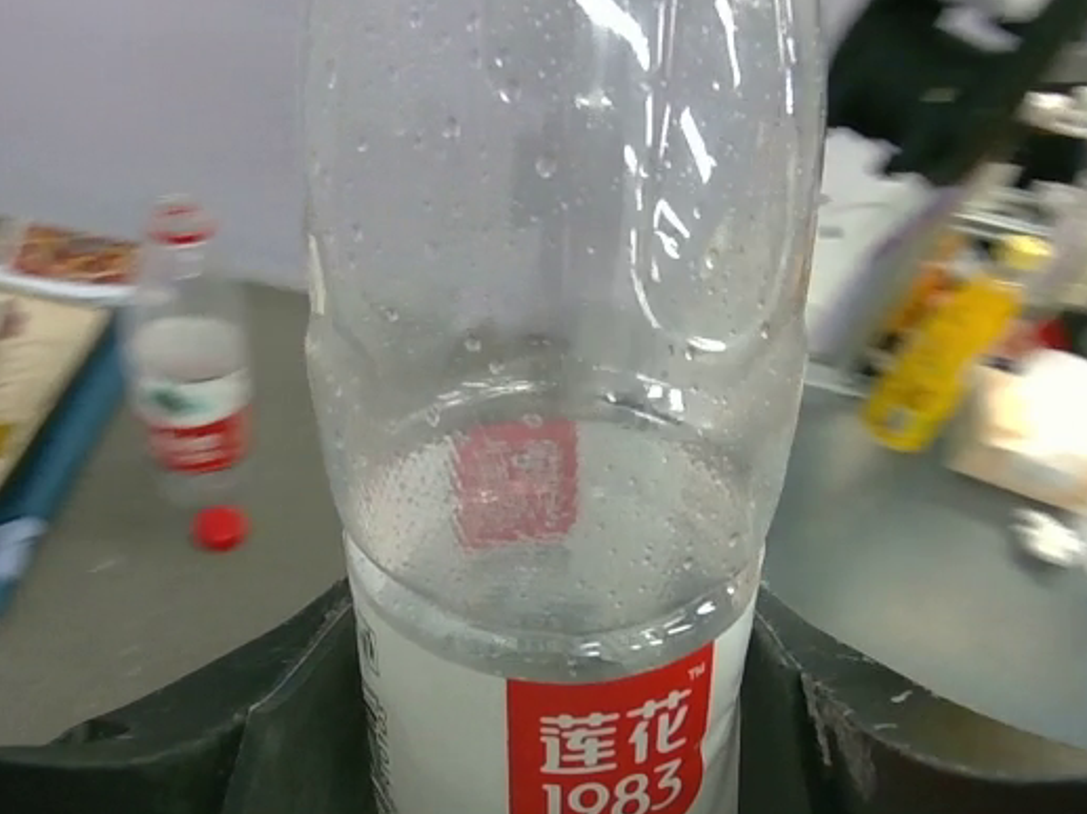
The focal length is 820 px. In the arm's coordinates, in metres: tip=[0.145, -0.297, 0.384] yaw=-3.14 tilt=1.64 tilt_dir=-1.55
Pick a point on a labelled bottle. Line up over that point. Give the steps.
Labelled bottle: at (564, 160)
Where the gripper would land: (550, 578)
Error right in the picture: about -0.015 m
Error up in the picture: about -0.018 m (measured parallel to the ground, though from here the point appears above the landing spot)
Picture right, in the arm's axes = (cos(yaw), sin(yaw)) = (cos(-3.14), sin(-3.14)) = (-1.000, -0.002)
Picture up, in the arm's axes = (-sin(yaw), cos(yaw)) = (0.002, -1.000)
Move = error right * picture right + error up * picture up = -0.015 * (-1.000, -0.002) + (-0.018) * (0.002, -1.000) = (0.015, 0.018) m
New position = tip + move = (0.145, -0.297) + (0.015, 0.018) = (0.160, -0.279) m
Length of the move = sqrt(0.015^2 + 0.018^2) = 0.023 m
Lined up before moving (within 0.02 m)? 0.023 >= 0.02, so no
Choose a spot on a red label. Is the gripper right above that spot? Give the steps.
Red label: at (606, 756)
Where the gripper would land: (550, 578)
Error right in the picture: about -0.001 m
Error up in the picture: about -0.051 m
Picture right, in the arm's axes = (cos(yaw), sin(yaw)) = (cos(-3.14), sin(-3.14)) = (-1.000, -0.002)
Picture up, in the arm's axes = (-sin(yaw), cos(yaw)) = (0.002, -1.000)
Move = error right * picture right + error up * picture up = -0.001 * (-1.000, -0.002) + (-0.051) * (0.002, -1.000) = (0.001, 0.051) m
New position = tip + move = (0.145, -0.297) + (0.001, 0.051) = (0.146, -0.246) m
Length of the move = sqrt(0.001^2 + 0.051^2) = 0.051 m
Lined up (within 0.02 m)? 0.051 >= 0.02, so no
